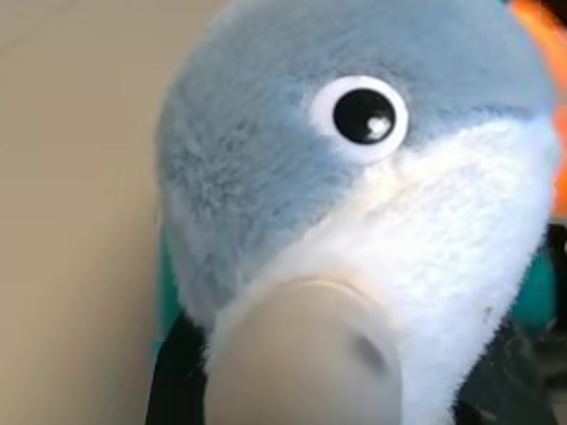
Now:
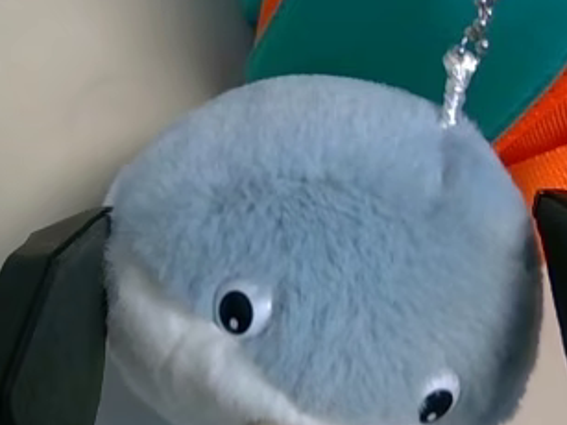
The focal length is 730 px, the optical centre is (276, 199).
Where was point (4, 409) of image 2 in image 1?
on the gripper
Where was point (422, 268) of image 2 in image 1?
out of view
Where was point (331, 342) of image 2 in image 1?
out of view
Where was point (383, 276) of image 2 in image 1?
out of view
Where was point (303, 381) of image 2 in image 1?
out of view
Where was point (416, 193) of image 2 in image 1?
out of view
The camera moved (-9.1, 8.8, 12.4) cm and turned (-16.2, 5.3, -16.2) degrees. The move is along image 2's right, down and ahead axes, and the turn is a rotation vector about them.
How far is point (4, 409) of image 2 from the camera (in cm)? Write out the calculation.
In image 1: it moves with the camera, so can't triangulate
Depth by eye ≈ 7.7 cm
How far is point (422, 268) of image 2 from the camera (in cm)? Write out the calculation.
In image 1: out of view, so can't triangulate
Depth by eye ≈ 10.7 cm
